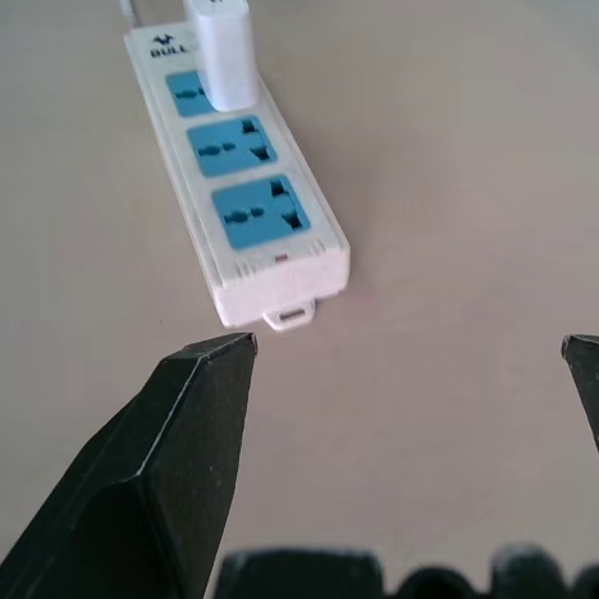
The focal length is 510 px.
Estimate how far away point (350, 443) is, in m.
0.20
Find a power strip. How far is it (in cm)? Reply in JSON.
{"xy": [270, 245], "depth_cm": 20.4}
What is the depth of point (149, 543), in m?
0.06
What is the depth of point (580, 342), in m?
0.10
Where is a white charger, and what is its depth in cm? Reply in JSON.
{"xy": [216, 14], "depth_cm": 20.4}
